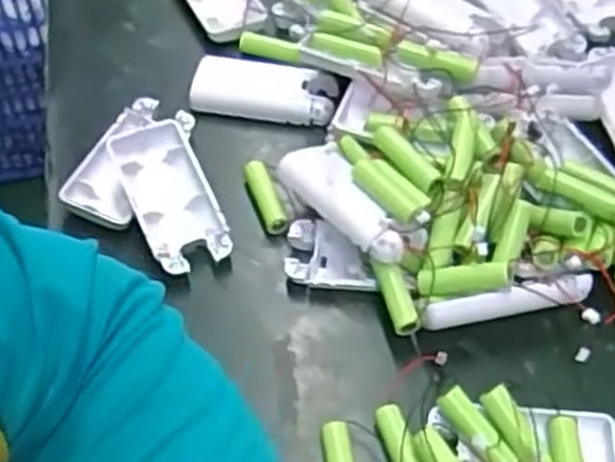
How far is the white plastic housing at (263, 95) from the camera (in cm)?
55.0
